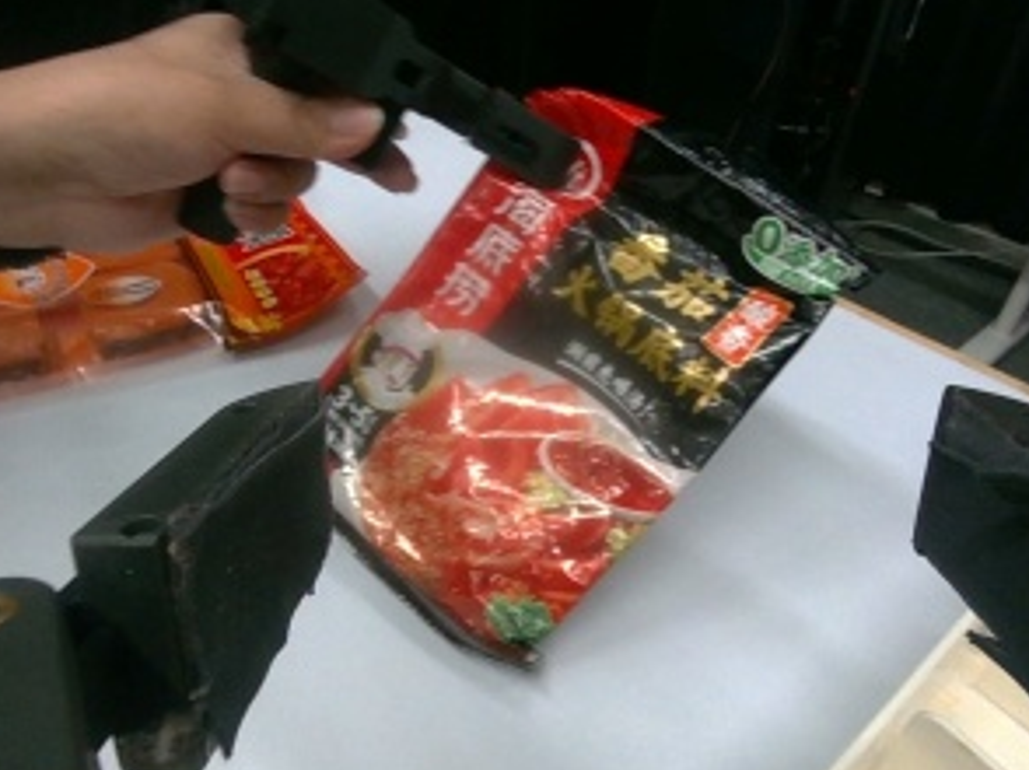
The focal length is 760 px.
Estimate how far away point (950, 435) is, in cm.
8.8
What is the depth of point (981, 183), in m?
2.024
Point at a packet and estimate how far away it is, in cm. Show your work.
Position in the image: (593, 320)
Edges: (428, 249), (691, 475)
Size in pixels = √((691 − 428)² + (475 − 249)²) = 347 px
Physical size ≈ 14.1 cm
Distance from the camera = focal length × physical size ÷ size in pixels = 760 × 14.1 ÷ 347 = 30.9 cm
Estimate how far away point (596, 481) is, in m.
0.279
